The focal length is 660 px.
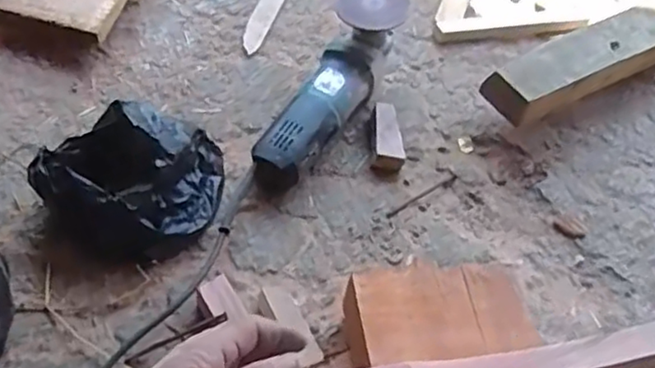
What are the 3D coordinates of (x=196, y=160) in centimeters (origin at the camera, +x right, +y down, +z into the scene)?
(-14.1, -2.5, 69.7)

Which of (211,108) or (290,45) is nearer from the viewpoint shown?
(211,108)

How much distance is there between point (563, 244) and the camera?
0.74 metres

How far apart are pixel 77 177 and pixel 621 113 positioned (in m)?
0.67

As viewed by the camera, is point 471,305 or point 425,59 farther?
point 425,59

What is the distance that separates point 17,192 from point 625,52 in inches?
28.40

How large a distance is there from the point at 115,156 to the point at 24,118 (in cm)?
17.1

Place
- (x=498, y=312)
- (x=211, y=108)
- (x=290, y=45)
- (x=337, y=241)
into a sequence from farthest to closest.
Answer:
1. (x=290, y=45)
2. (x=211, y=108)
3. (x=337, y=241)
4. (x=498, y=312)

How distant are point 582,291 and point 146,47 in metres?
0.58

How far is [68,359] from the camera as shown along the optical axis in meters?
0.58

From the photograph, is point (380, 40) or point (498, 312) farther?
point (380, 40)

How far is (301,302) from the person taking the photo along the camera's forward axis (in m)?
0.65

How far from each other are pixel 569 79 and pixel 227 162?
401 millimetres

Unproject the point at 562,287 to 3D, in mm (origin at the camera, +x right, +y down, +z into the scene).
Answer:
(239, 106, 713)

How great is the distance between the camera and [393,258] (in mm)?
700

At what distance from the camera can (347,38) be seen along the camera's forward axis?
2.592 feet

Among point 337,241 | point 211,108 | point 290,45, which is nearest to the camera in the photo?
point 337,241

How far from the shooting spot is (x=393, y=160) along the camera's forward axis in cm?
75.7

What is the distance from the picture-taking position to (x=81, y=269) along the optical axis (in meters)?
0.62

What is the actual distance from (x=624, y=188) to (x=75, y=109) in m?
0.64

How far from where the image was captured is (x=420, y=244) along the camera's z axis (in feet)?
2.34

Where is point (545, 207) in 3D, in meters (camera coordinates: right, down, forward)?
(0.242, 0.025, 0.768)

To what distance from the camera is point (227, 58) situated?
83.9 cm
